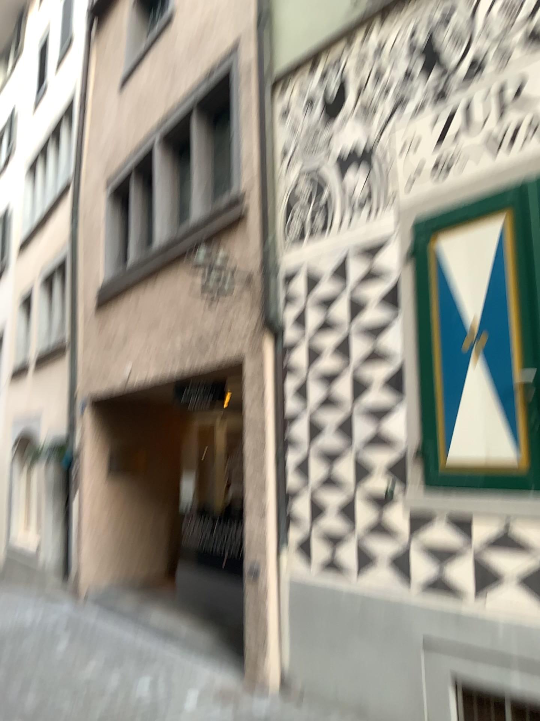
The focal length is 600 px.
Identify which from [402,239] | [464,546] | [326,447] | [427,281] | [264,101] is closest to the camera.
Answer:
[464,546]

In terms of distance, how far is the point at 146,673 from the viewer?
4.56 m

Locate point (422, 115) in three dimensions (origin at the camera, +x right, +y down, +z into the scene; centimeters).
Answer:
(92, -149, 369)

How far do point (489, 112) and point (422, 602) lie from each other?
9.02ft

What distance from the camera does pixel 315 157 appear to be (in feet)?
14.3

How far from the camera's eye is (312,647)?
12.9 ft

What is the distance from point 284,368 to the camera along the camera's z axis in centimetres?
439

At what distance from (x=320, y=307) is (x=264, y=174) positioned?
1.30 meters

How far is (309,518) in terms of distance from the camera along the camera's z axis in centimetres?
410

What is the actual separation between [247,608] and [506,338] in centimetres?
275

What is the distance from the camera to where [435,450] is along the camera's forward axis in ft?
11.2

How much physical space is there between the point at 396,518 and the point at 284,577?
1.10 meters

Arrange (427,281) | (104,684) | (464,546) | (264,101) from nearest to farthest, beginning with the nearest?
(464,546) < (427,281) < (104,684) < (264,101)

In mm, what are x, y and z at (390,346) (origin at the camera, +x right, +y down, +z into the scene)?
(742, -74, 3729)

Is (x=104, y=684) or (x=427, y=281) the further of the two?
(x=104, y=684)

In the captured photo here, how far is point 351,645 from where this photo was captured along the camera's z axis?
3.70 meters

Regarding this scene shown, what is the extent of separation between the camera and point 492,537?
3105 millimetres

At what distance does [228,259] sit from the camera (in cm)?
495

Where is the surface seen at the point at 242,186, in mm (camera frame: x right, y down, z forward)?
(-239, -1406, 4914)

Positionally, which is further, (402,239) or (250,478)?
(250,478)

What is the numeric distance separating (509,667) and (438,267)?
2.13m

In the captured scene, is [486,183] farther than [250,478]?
No

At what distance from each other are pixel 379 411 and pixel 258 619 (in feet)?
6.03
